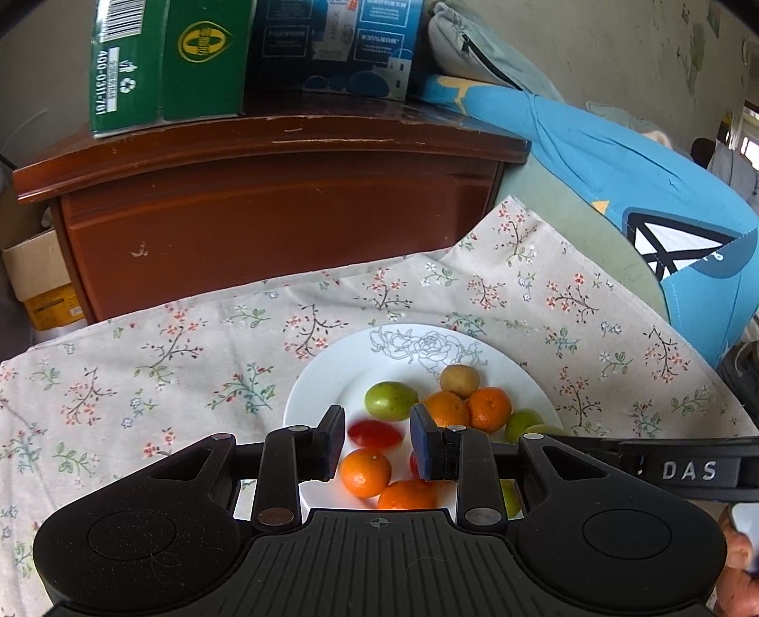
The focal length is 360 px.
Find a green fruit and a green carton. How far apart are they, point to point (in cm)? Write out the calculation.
Green fruit: at (388, 401), depth ≈ 22.5 cm
Green carton: at (167, 60), depth ≈ 14.5 cm
Difference in the image plane ≈ 25.8 cm
Depth difference = 22.5 - 14.5 = 8.0 cm
Distance = √(difference in the image plane² + depth difference²) = √(25.8² + 8.0²) = 27.0 cm
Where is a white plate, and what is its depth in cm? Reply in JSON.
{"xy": [412, 354], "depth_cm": 28.3}
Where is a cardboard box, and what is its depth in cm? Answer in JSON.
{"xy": [312, 46], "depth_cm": 36.3}
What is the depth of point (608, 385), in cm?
29.4
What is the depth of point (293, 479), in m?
0.075
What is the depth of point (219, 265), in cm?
28.0
